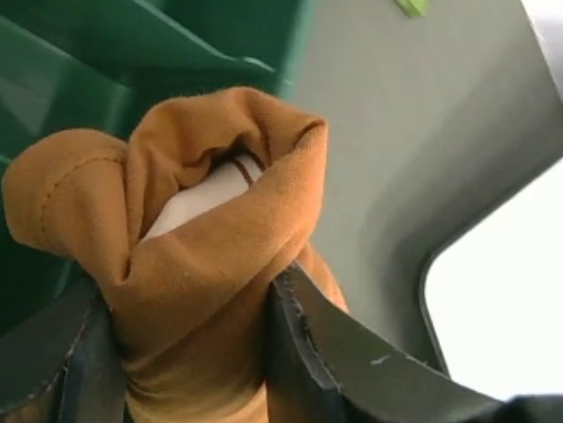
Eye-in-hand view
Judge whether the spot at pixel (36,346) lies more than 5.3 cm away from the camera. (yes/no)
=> Yes.
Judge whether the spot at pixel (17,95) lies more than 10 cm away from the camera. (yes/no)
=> Yes.
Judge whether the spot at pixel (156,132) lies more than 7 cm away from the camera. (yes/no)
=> Yes.
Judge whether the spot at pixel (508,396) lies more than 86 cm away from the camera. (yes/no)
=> No.
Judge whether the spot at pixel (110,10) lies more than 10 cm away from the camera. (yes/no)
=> Yes.
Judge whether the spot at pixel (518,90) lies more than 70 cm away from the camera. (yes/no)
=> No.
